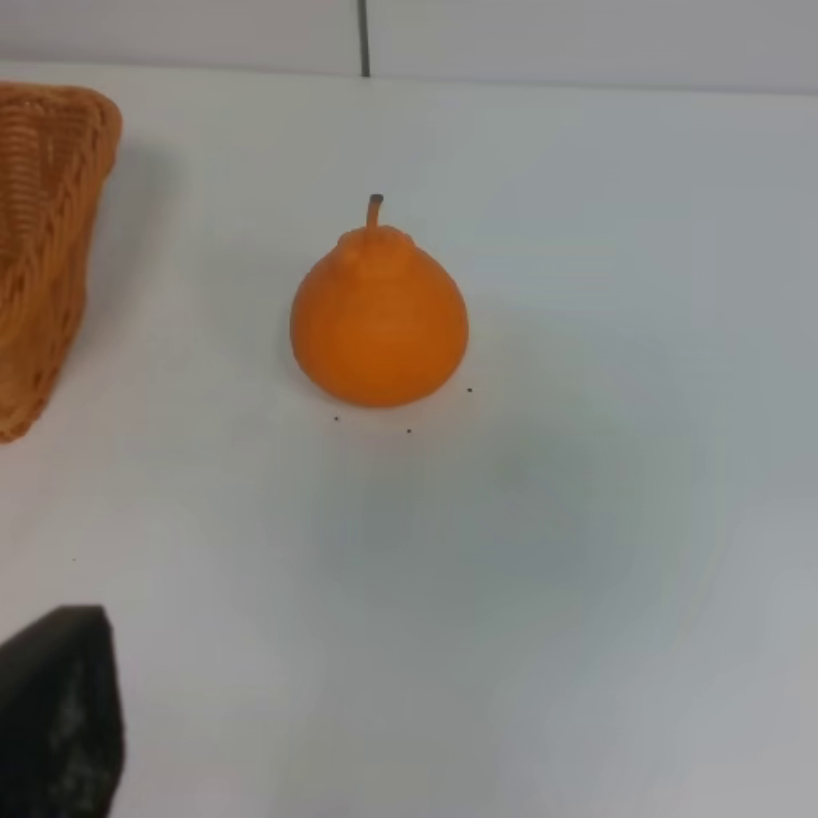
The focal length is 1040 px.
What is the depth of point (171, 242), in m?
0.58
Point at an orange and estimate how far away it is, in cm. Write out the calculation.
Location: (377, 321)
Endpoints: (317, 264), (451, 375)
Size in pixels = √((451 - 317)² + (375 - 264)²) = 174 px
Real size ≈ 8.1 cm
Distance = focal length × real size / size in pixels = 1040 × 8.1 / 174 = 48.4 cm
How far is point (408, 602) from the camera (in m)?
0.43
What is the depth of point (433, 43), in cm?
69.1
